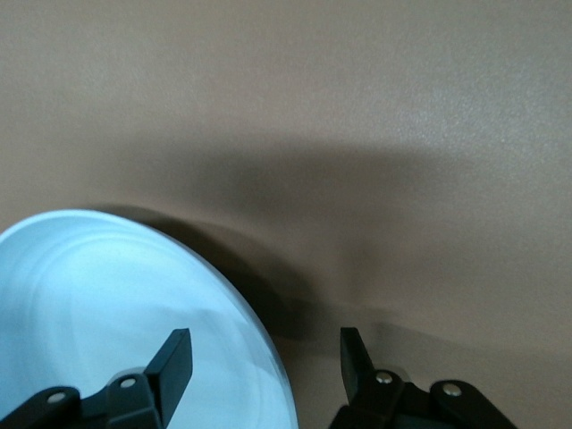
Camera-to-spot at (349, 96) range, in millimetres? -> 151 mm
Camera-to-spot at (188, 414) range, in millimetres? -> 198 mm
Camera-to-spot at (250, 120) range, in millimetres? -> 165 mm
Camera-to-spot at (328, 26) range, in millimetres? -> 148 mm
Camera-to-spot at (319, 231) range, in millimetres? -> 165 mm
